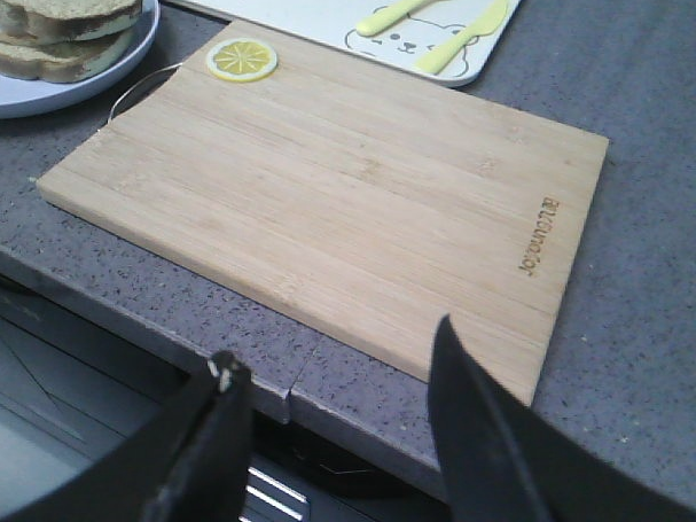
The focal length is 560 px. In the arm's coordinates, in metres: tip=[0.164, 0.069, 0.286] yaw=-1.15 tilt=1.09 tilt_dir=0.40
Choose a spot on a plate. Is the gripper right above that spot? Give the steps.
Plate: pixel (12, 102)
Spot straight below the gripper: below the image
Error right in the image ≈ -0.223 m
Error up in the image ≈ 0.285 m
Image right, in the arm's axes = (cos(yaw), sin(yaw)) = (cos(-1.15), sin(-1.15)) = (0.408, -0.913)
Image up, in the arm's axes = (-sin(yaw), cos(yaw)) = (0.913, 0.408)
Move = error right * image right + error up * image up = -0.223 * (0.408, -0.913) + 0.285 * (0.913, 0.408) = (0.169, 0.320) m
Target = tip + move = (0.164, 0.069) + (0.169, 0.320) = (0.333, 0.389) m
Length of the move = sqrt(0.169^2 + 0.320^2) = 0.362 m
Lined up (within 0.02 m)? 0.362 >= 0.02, so no
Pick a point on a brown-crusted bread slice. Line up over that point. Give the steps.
Brown-crusted bread slice: pixel (34, 8)
Spot straight below the gripper: below the image
Error right in the image ≈ -0.218 m
Error up in the image ≈ 0.355 m
Image right, in the arm's axes = (cos(yaw), sin(yaw)) = (cos(-1.15), sin(-1.15)) = (0.408, -0.913)
Image up, in the arm's axes = (-sin(yaw), cos(yaw)) = (0.913, 0.408)
Move = error right * image right + error up * image up = -0.218 * (0.408, -0.913) + 0.355 * (0.913, 0.408) = (0.235, 0.344) m
Target = tip + move = (0.164, 0.069) + (0.235, 0.344) = (0.399, 0.413) m
Length of the move = sqrt(0.235^2 + 0.344^2) = 0.417 m
Lined up before the move (within 0.02 m)? 0.417 >= 0.02, so no
